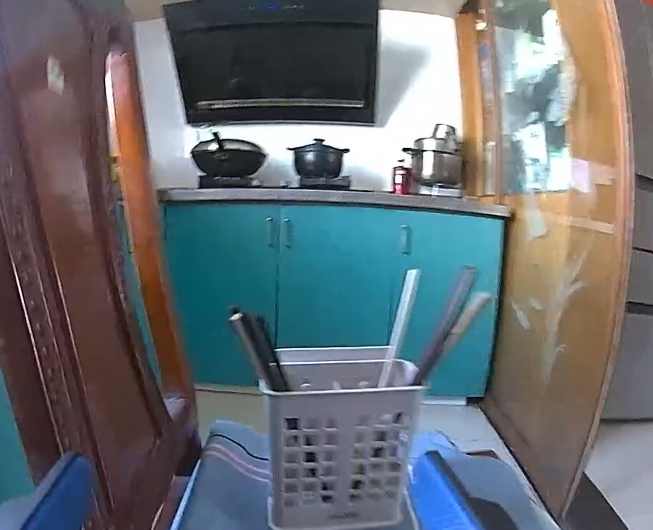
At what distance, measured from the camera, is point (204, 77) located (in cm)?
184.6

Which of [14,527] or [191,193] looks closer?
[14,527]

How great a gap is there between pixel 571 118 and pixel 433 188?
2.962 ft

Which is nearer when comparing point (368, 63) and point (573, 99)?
point (573, 99)

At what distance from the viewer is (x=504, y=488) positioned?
42.1 centimetres

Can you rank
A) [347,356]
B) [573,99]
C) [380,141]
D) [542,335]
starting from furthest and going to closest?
[380,141] > [542,335] > [573,99] > [347,356]

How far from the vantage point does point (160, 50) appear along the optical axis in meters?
1.99

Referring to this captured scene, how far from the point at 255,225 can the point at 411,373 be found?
4.096 ft

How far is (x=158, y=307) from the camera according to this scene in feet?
1.46

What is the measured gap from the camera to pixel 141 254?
43.1cm

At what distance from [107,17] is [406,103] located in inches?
73.47

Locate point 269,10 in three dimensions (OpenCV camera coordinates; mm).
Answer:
(-186, -1065, 1631)

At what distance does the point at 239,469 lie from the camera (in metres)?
0.44

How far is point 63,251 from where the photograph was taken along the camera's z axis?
0.25m

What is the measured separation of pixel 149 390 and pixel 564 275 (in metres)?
1.19

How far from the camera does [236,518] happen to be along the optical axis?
374 millimetres

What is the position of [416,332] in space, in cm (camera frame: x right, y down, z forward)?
(34.1, 24.3, 164.1)
